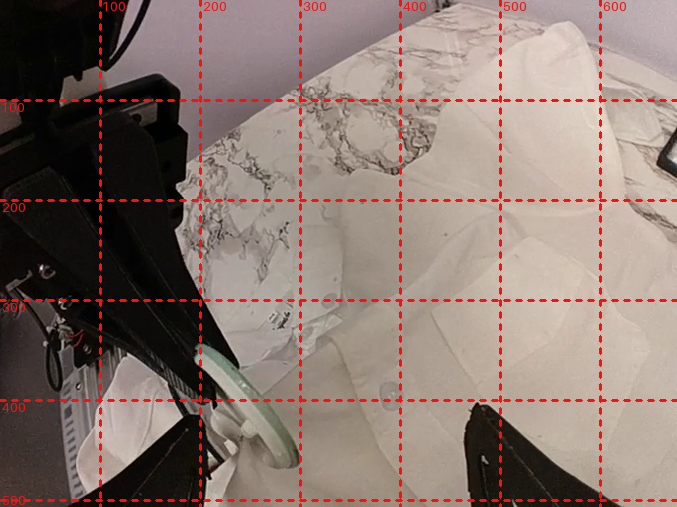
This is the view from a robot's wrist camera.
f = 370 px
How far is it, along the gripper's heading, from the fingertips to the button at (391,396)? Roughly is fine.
10cm

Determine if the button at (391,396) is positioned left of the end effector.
no

